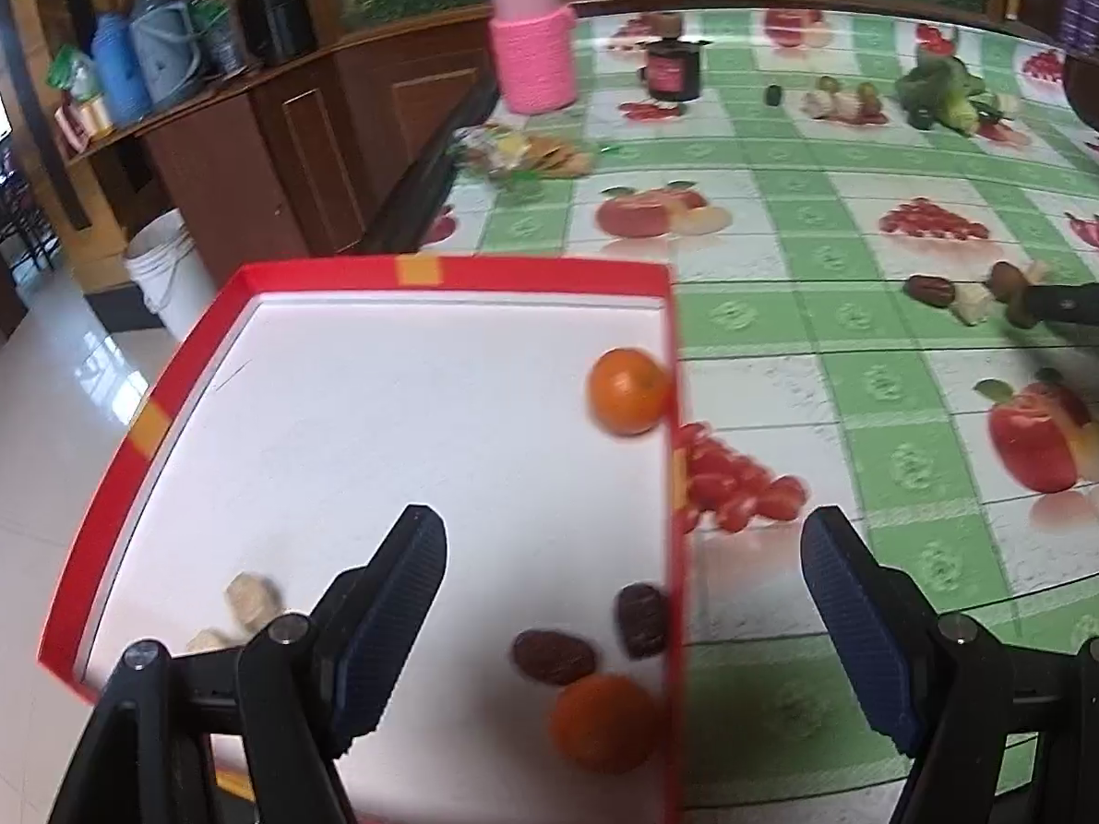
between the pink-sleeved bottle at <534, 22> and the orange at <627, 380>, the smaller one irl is the orange.
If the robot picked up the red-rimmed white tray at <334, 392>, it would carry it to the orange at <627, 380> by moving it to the right in the frame.
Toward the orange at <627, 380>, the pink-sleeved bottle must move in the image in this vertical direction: down.
